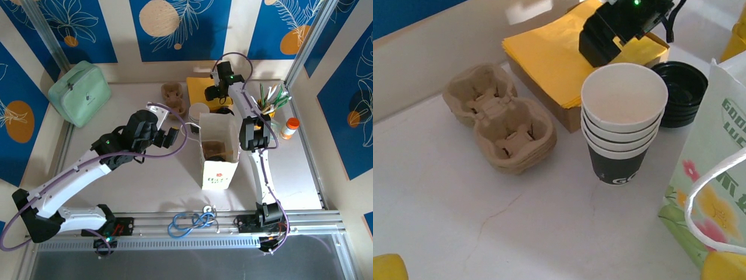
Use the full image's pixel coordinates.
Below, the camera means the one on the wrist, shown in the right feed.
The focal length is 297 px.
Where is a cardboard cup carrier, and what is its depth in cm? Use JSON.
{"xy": [501, 117], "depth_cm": 44.1}
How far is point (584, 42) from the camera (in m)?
0.424
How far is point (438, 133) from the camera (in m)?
0.525
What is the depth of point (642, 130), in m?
0.297
